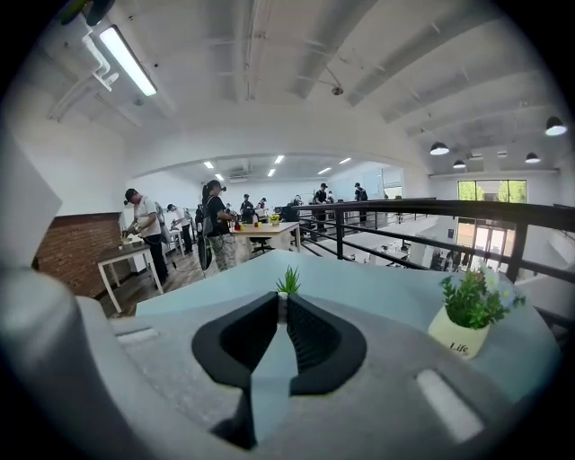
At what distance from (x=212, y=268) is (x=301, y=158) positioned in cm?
478.4

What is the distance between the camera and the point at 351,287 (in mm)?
393

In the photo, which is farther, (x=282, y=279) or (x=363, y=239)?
(x=363, y=239)

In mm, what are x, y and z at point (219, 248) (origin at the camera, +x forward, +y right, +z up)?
(1662, -842, -288)

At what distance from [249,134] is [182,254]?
3519 millimetres

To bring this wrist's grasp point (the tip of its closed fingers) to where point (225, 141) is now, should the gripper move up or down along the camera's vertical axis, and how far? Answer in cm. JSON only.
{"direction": "up", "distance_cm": 171.5}

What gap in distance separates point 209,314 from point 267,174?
5.44 m

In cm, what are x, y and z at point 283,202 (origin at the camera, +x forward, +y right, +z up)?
(563.3, -3.4, 100.1)

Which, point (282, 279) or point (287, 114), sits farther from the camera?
point (287, 114)

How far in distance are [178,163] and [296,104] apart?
2.83 meters

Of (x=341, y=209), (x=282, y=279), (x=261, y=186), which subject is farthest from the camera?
(x=261, y=186)

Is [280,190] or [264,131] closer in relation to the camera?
[264,131]

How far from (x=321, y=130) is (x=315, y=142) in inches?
14.31

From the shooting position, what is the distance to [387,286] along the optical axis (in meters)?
0.35

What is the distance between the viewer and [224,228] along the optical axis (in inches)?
65.22

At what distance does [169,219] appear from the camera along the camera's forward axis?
3491mm

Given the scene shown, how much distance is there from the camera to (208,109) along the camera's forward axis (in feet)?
6.81

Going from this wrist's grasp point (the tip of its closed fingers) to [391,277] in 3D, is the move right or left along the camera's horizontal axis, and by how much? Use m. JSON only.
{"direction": "right", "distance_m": 0.386}

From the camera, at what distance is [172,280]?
193.2 cm

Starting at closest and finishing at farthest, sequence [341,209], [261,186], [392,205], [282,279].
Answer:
[282,279]
[392,205]
[341,209]
[261,186]

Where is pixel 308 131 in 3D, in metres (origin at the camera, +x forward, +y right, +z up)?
(2.649, 0.544, 2.119)

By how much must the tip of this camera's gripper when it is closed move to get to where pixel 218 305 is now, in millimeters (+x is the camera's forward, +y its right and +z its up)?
(266, -202, -201)

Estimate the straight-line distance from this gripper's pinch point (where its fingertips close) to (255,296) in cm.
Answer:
36.9

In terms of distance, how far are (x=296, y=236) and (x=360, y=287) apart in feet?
6.05

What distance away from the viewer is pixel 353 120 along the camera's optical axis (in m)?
2.86

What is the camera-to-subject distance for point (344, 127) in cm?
282.9

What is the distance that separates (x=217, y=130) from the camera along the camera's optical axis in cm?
220.9
